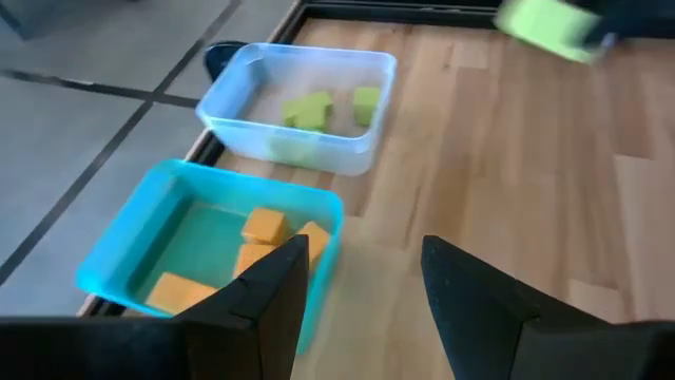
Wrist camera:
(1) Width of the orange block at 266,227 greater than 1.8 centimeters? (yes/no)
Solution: Yes
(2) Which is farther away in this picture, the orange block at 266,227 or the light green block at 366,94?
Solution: light green block
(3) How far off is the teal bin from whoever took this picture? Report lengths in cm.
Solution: 34.3
